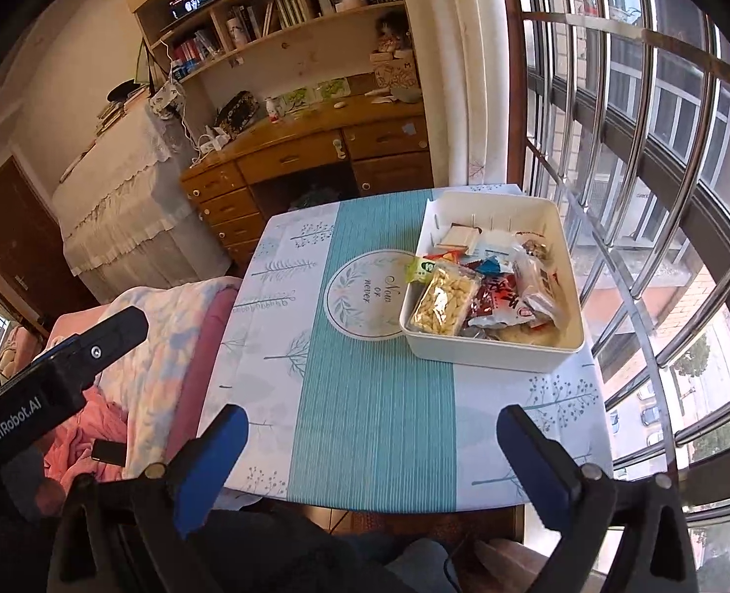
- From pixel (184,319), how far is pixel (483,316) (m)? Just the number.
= 0.797
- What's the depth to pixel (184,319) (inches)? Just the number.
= 30.5
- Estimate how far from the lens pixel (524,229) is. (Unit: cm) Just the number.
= 54.0
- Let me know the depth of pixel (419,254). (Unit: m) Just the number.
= 0.466
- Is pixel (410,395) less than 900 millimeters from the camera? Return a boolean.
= true
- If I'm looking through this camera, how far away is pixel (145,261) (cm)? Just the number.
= 150.8
